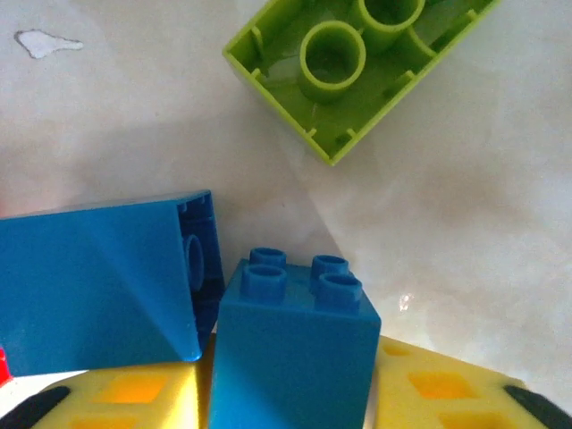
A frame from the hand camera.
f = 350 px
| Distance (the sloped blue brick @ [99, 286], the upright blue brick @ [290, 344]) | 4 cm |
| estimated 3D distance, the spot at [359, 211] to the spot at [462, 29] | 5 cm |
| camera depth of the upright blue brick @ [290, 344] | 7 cm |
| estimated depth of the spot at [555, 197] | 10 cm |
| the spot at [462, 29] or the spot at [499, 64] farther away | the spot at [499, 64] |
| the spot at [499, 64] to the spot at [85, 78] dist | 11 cm |
